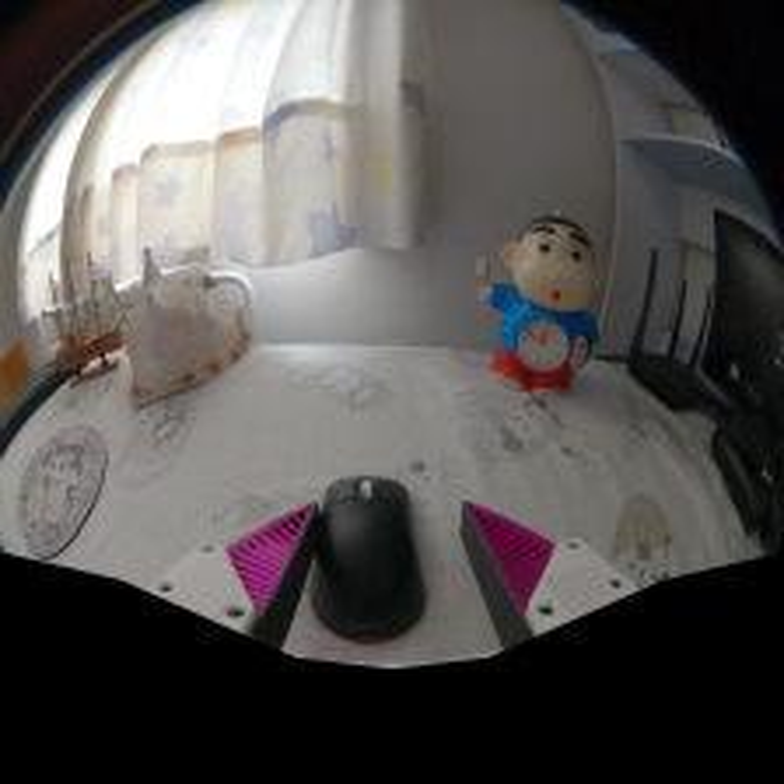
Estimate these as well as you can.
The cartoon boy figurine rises 20.3 centimeters from the work surface.
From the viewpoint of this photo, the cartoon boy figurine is 31.8 centimeters away.
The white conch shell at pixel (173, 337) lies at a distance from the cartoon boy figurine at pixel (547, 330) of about 44.5 centimeters.
